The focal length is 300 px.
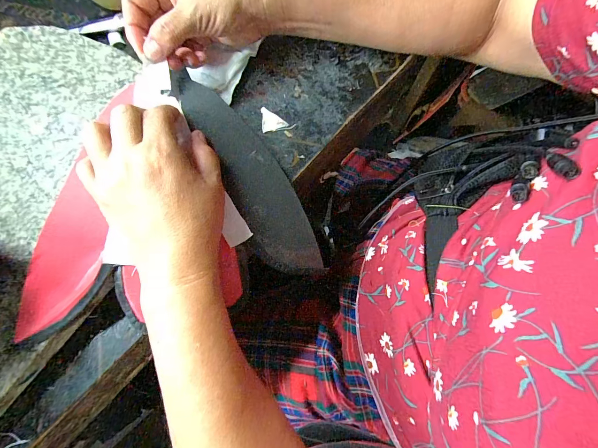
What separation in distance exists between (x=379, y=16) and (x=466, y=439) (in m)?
0.319

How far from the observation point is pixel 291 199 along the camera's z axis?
0.258 metres

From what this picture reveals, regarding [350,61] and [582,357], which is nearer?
[582,357]

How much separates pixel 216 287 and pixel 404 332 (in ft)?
0.592

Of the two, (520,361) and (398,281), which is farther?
(398,281)

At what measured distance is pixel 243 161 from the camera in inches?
9.85

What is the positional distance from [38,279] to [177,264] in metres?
0.119

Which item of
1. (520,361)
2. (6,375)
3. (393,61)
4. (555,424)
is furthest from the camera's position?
(393,61)

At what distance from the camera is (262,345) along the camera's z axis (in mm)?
406

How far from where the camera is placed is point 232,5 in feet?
0.757

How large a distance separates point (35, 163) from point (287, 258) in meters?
0.228

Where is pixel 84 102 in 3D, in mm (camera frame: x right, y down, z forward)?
(-193, -110, 268)

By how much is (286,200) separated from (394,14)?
0.612 feet

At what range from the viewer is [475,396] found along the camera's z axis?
171 mm

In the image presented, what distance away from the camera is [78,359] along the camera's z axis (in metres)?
0.230

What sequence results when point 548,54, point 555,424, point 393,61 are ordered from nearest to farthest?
point 555,424 → point 548,54 → point 393,61

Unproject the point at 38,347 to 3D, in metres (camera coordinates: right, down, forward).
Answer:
(-0.186, 0.088, 0.212)

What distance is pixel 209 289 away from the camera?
0.194 meters

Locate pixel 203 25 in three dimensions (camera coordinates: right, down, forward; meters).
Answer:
(-0.076, -0.158, 0.236)

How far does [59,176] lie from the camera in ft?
0.815

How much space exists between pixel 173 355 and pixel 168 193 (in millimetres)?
101

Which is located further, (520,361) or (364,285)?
(364,285)

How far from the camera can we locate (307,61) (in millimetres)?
297
